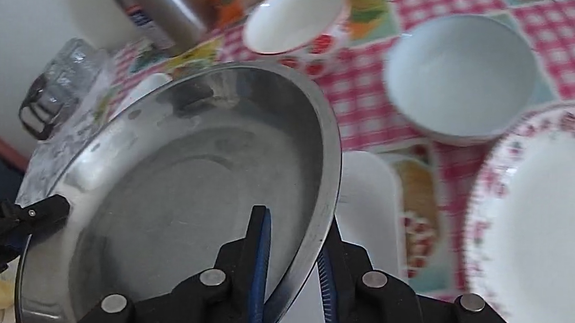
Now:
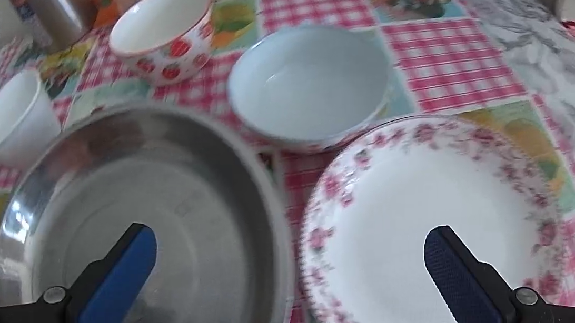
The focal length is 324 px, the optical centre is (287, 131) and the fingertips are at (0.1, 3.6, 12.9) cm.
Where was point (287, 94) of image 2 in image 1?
[440, 87]
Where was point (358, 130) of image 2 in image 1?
[510, 121]
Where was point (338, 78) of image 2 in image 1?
[486, 67]
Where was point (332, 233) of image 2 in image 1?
[490, 225]
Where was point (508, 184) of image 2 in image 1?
out of view
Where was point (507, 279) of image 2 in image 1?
out of view
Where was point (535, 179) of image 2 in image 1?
out of view
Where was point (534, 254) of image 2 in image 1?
out of view
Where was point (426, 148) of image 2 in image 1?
[570, 137]
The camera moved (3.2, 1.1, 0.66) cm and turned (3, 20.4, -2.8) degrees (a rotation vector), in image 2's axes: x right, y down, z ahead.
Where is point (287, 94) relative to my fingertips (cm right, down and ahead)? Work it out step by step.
Match in image 1: (440, 87)
Lens distortion: too large to triangulate
Estimated depth ~ 25.8 cm
Right of the camera = (x - centre x) * depth / focal length = (287 - 287) * 25.8 / 324 = 0.0 cm
Down from the camera = (y - centre y) * depth / focal length = (94 - 131) * 25.8 / 324 = -2.9 cm
From the fingertips = (right, down, depth) - fingertips = (0.0, -2.9, 25.8) - (0.1, 3.6, 12.9) = (-0.1, -6.5, 12.9) cm
Would closing now pinch that exact spot? no
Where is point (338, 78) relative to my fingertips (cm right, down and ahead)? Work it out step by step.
Match in image 1: (486, 67)
Lens distortion: too large to triangulate
Estimated depth ~ 25.6 cm
Right of the camera = (x - centre x) * depth / focal length = (338 - 287) * 25.6 / 324 = 4.0 cm
Down from the camera = (y - centre y) * depth / focal length = (78 - 131) * 25.6 / 324 = -4.2 cm
From the fingertips = (right, down, depth) - fingertips = (4.0, -4.2, 25.6) - (0.1, 3.6, 12.9) = (3.9, -7.8, 12.7) cm
Would closing now pinch that exact spot? no
